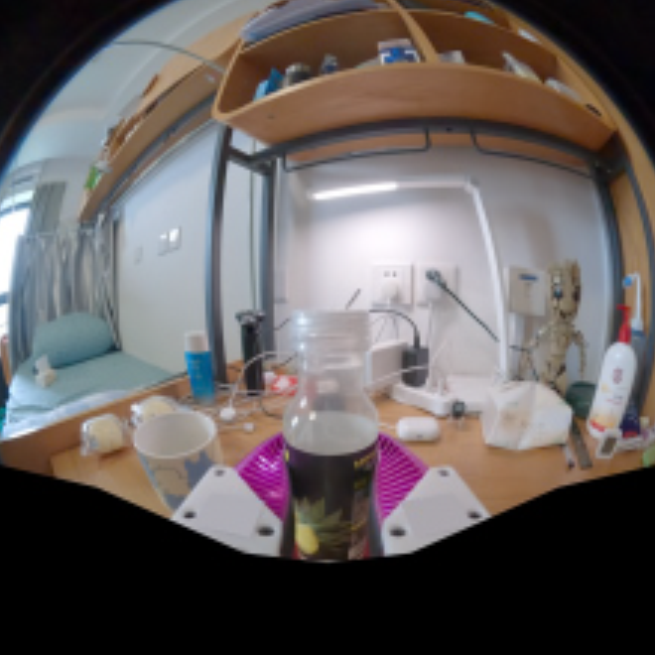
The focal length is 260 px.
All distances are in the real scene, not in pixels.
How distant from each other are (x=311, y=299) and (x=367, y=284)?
0.457ft

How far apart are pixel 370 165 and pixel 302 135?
0.166m

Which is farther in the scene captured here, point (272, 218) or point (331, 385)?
point (272, 218)

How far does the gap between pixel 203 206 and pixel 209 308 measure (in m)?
0.506

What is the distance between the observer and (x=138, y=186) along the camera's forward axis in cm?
97.9

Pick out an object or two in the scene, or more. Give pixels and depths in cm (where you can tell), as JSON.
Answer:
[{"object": "spray bottle", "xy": [614, 382]}, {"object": "clear bottle", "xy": [331, 442]}, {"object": "clear glass", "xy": [328, 415]}, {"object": "bed", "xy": [61, 391]}, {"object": "white mug", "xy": [174, 448], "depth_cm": 20.9}, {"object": "wooden shelf", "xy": [412, 99]}]

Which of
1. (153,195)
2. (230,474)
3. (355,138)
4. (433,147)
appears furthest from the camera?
(153,195)

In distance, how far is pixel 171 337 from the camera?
0.887 meters

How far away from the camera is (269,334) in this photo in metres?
0.628

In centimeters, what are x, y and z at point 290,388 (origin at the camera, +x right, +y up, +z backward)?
(-7.2, -11.8, -49.0)

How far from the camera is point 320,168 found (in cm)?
53.9

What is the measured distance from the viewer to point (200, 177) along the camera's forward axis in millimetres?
730

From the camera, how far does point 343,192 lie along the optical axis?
49.5 cm

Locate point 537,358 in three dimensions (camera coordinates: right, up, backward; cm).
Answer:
(36.5, -5.5, -33.7)

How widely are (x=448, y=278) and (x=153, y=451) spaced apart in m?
0.533

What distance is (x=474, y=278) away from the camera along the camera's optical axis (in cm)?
44.3

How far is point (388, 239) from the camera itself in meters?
0.504

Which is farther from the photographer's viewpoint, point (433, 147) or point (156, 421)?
point (433, 147)
